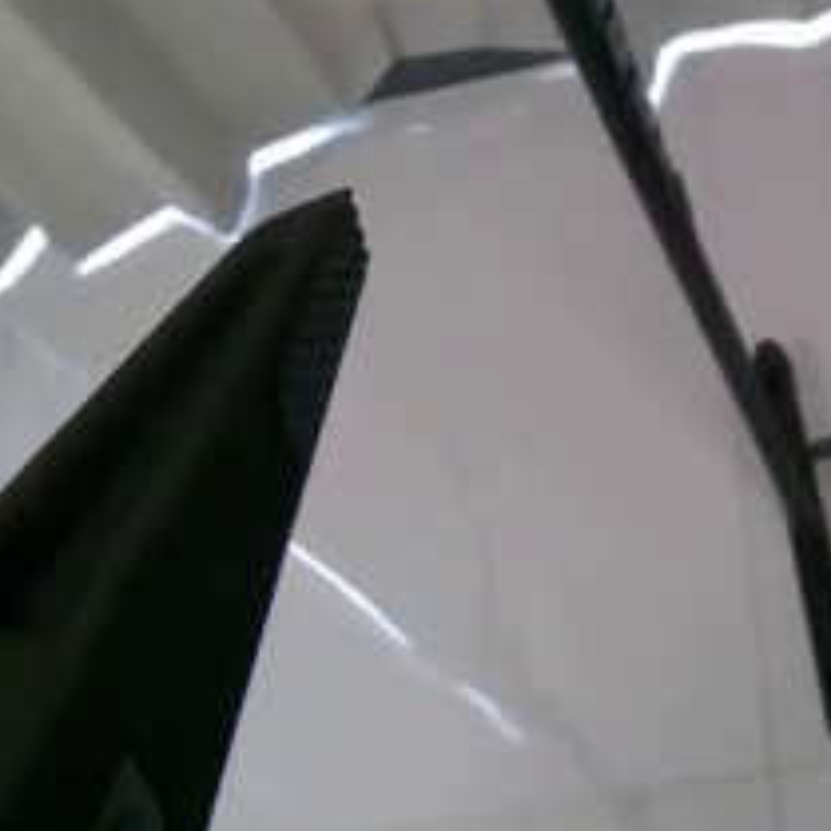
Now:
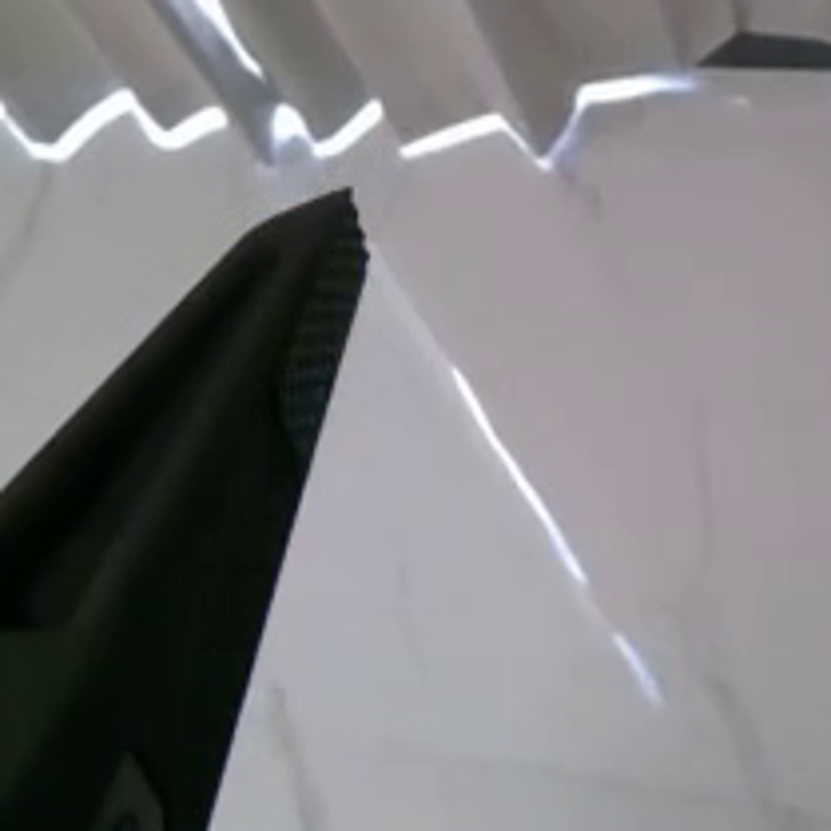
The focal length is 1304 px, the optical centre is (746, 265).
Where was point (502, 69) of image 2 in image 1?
[162, 158]
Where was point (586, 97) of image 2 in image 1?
[259, 163]
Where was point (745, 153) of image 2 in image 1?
[433, 176]
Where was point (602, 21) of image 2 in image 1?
[258, 84]
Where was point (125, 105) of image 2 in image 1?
out of view
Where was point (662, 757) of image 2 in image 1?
[494, 781]
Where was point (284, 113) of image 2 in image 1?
out of view
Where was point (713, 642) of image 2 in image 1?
[517, 655]
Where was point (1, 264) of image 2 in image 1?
out of view
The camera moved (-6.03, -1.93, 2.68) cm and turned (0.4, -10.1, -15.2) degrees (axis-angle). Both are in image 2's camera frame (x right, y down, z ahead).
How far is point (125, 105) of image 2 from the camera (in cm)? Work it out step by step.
In image 1: out of view, so can't triangulate
Depth by eye ≈ 179.8 cm
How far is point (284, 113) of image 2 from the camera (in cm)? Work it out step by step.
In image 1: out of view, so can't triangulate
Depth by eye ≈ 170.6 cm
